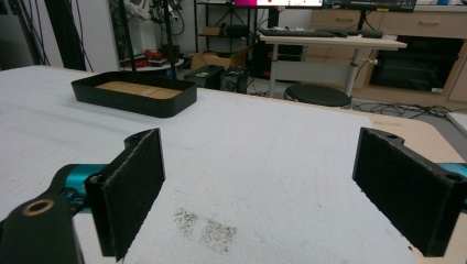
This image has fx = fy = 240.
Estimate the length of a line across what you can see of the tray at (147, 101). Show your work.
Physical size ≈ 20.5 cm
Edges: (71, 83), (193, 102)
Size in pixels = √((193 − 71)² + (102 − 83)²) = 123 px
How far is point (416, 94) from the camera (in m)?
2.215
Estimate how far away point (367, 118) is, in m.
0.372
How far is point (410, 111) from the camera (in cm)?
212.6
